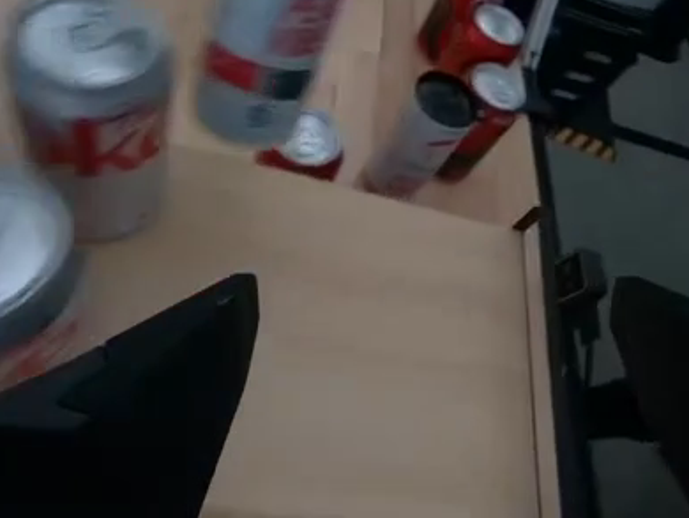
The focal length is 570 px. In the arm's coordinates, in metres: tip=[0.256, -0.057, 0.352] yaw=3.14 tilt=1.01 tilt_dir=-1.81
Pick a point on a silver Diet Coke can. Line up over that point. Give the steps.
Silver Diet Coke can: at (439, 117)
Spot straight below the gripper: (255, 486)
Error right in the picture ≈ 0.100 m
Error up in the picture ≈ 0.257 m
Picture right, in the arm's axes = (cos(yaw), sin(yaw)) = (cos(3.14), sin(3.14)) = (-1.000, 0.002)
Picture up, in the arm's axes = (-sin(yaw), cos(yaw)) = (-0.002, -1.000)
Move = error right * picture right + error up * picture up = 0.100 * (-1.000, 0.002) + 0.257 * (-0.002, -1.000) = (-0.101, -0.257) m
Goal = tip + move = (0.256, -0.057) + (-0.101, -0.257) = (0.155, -0.314) m
Distance to move = sqrt((-0.101)^2 + (-0.257)^2) = 0.276 m
Already lined up (within 0.02 m)? 0.276 >= 0.02, so no
